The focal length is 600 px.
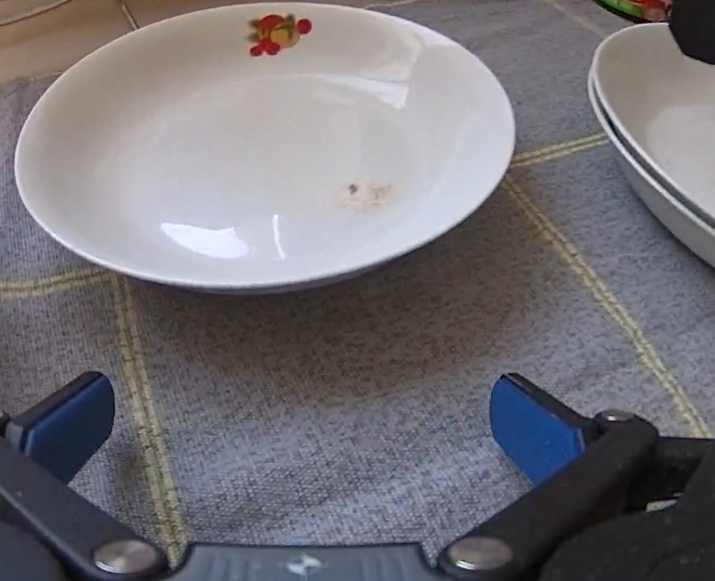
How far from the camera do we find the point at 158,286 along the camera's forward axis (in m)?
0.192

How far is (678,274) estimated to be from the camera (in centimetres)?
20.0

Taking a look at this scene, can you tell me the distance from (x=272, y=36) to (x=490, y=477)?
21.9 cm

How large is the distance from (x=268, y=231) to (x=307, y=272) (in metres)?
0.057

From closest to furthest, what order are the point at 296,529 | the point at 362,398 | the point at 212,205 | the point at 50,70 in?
the point at 296,529
the point at 362,398
the point at 212,205
the point at 50,70

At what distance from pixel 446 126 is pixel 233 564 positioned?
7.69 inches

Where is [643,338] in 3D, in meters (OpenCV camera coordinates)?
(0.093, 0.017, 0.181)

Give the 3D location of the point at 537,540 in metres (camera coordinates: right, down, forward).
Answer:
(0.022, 0.031, 0.067)

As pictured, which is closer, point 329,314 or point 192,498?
point 192,498

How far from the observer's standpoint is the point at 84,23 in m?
0.331

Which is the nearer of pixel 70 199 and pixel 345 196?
pixel 70 199

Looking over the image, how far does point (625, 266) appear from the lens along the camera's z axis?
0.203 metres

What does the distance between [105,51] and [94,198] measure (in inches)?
3.12

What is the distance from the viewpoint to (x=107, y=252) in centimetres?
16.9

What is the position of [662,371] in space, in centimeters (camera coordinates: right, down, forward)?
(9.7, 2.7, 17.3)

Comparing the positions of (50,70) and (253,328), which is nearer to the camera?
(253,328)

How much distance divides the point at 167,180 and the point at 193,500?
0.131 meters

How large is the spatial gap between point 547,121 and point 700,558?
23.5cm

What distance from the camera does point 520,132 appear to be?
0.254 meters

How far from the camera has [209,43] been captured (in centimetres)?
26.1

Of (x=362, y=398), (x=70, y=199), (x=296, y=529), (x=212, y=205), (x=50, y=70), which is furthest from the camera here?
(x=50, y=70)

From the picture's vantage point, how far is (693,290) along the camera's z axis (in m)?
0.195

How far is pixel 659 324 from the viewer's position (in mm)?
185
